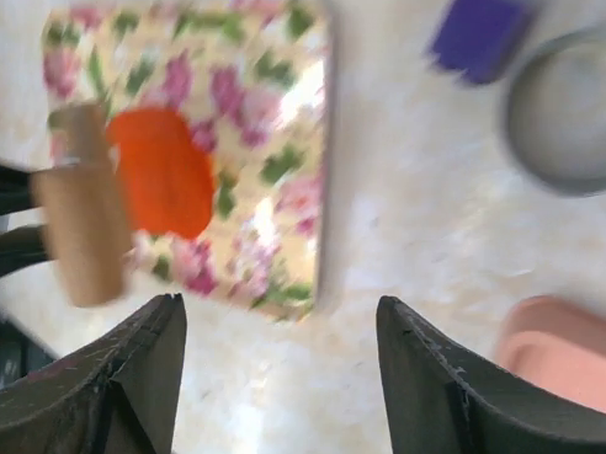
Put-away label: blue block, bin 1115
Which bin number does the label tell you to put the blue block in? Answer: The label says the blue block goes in bin 1115.
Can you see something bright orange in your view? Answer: Yes, there is a bright orange object on the left side.
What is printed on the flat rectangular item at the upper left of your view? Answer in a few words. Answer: Pink flowers and green leaves
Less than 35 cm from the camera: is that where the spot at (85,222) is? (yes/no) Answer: Yes.
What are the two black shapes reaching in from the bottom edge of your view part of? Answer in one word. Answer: Gripper
